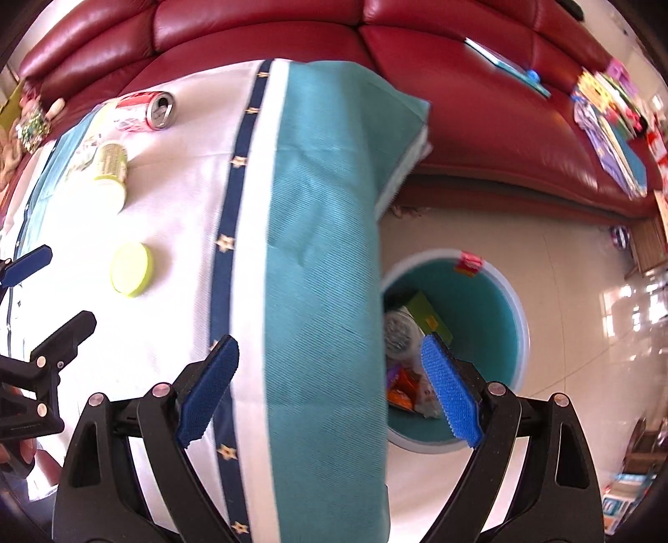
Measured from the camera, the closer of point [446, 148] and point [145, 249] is point [145, 249].
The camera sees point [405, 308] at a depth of 0.35 metres.
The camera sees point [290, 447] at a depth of 0.16 metres.
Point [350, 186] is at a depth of 0.22 metres.
